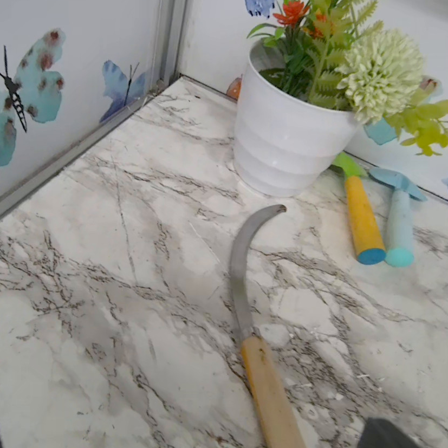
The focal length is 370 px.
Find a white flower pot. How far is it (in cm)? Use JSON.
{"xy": [289, 136], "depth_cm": 32.8}
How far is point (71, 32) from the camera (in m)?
0.388
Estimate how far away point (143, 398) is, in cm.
25.1
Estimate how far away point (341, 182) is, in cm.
43.8
